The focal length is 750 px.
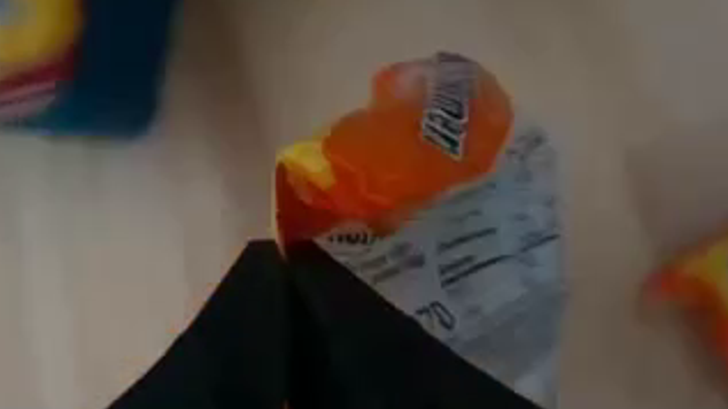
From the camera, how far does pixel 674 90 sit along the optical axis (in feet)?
0.831

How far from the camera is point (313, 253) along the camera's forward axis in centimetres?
10.0

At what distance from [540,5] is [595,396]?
130 mm

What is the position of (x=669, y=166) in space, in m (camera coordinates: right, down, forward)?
(0.093, -0.012, 0.252)

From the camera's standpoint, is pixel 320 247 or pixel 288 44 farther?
pixel 288 44

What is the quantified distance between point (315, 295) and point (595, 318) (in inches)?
7.32

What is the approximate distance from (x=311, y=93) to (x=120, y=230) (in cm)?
10.7

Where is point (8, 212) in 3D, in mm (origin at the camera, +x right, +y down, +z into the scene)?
(-177, 5, 347)

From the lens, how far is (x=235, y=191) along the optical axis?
304 millimetres

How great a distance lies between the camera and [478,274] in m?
0.128

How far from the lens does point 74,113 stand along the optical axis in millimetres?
279

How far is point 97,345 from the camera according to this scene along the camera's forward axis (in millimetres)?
318

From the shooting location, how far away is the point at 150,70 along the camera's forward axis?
0.315 meters

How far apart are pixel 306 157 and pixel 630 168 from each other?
0.172m

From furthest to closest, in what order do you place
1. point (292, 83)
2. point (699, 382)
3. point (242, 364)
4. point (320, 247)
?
point (292, 83) > point (699, 382) > point (320, 247) > point (242, 364)

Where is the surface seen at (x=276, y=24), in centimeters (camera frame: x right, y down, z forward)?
(-3.7, -7.5, 30.6)

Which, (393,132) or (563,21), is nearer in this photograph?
(393,132)

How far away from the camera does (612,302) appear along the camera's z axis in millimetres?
253

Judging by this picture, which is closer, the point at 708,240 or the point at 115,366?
the point at 708,240

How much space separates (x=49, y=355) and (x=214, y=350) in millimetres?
293

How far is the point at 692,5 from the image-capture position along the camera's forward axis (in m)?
0.254

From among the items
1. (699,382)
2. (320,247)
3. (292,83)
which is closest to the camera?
(320,247)

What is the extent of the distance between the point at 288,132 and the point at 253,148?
1.7cm
